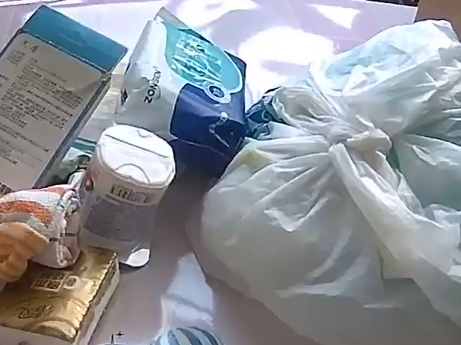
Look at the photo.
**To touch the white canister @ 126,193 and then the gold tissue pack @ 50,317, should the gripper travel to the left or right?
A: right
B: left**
B

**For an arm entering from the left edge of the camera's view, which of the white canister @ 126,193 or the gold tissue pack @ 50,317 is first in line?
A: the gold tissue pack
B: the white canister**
A

